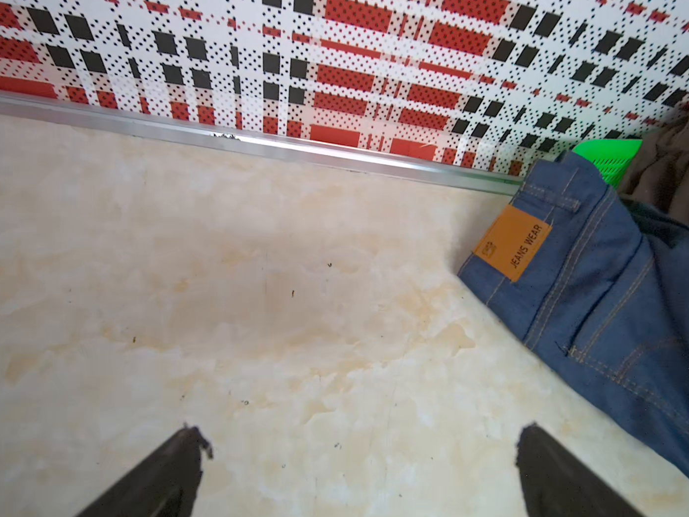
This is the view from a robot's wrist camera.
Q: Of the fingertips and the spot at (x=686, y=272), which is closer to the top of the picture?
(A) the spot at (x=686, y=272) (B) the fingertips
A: A
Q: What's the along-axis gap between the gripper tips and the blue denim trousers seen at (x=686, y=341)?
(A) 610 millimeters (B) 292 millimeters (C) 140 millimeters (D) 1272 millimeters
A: C
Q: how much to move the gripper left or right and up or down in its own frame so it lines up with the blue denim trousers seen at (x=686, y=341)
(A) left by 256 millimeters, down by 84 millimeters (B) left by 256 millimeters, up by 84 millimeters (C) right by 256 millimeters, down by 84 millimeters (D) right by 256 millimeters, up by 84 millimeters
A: C
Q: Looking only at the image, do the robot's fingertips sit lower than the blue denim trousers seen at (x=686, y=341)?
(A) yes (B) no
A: A
